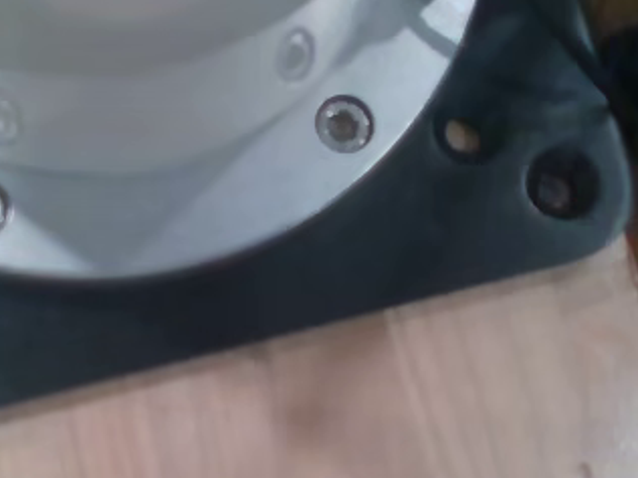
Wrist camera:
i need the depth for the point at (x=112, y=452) ~18.4 cm
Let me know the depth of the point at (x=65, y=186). ~17.5 cm
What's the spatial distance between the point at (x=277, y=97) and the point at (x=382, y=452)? ~5.8 cm
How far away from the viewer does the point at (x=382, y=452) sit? ~19.0 cm
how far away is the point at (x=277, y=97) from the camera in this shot ~17.2 cm
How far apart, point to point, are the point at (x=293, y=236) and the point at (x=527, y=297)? ~4.0 cm
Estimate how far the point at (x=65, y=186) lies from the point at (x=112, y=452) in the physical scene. ~4.1 cm
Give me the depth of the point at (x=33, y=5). ~11.7 cm
